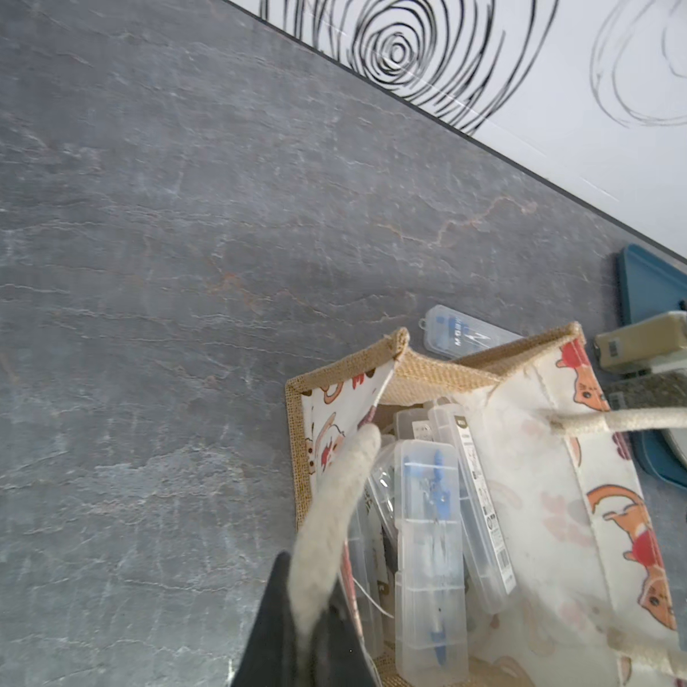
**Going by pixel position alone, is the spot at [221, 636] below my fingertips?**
yes

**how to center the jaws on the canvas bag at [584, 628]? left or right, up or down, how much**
166mm to the right, 154mm down

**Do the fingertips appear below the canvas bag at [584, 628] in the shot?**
no

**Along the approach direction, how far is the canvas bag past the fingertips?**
71mm

